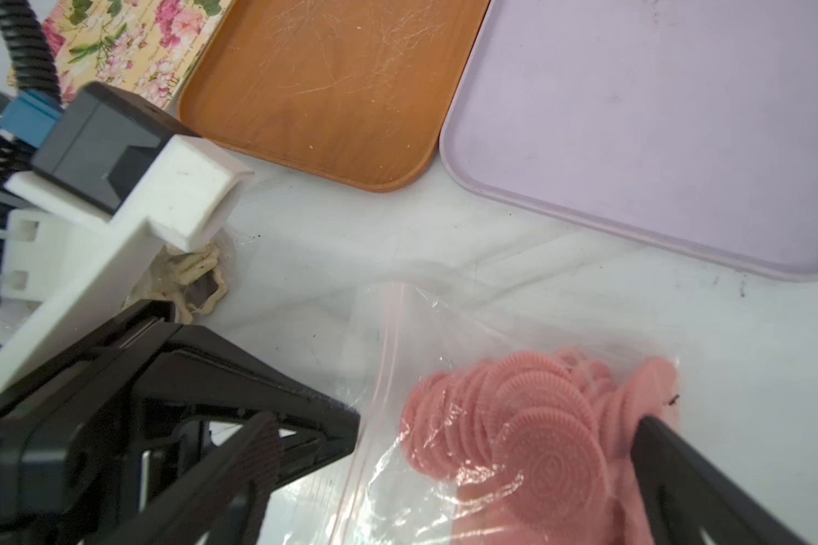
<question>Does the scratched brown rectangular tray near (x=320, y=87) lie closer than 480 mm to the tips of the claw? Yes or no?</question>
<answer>yes</answer>
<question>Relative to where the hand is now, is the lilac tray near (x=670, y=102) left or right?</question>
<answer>Right.</answer>
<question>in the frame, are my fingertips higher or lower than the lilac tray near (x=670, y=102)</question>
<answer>In the frame, the fingertips appear lower than the lilac tray near (x=670, y=102).</answer>
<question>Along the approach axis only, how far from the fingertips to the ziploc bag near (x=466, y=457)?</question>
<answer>3.3 cm from the fingertips.</answer>
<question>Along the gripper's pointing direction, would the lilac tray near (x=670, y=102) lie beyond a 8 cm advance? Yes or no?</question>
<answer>yes</answer>
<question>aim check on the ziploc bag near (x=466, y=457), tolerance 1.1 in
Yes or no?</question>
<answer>no</answer>
